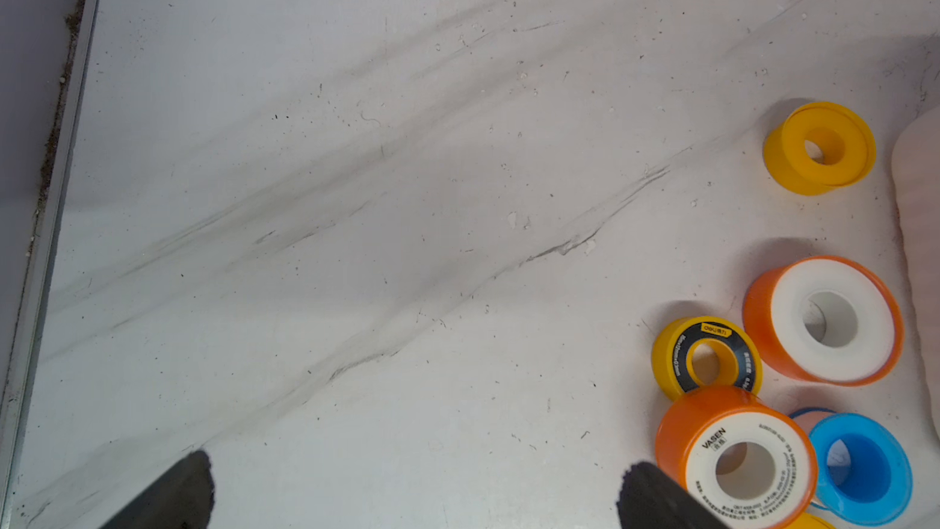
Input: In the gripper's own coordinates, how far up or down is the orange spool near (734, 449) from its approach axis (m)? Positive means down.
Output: 0.112
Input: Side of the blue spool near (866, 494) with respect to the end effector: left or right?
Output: right
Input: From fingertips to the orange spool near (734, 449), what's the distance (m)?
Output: 0.232
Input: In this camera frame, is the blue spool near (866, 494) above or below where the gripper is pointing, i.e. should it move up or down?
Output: down
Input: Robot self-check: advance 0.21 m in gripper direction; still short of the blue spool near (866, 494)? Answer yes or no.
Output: no
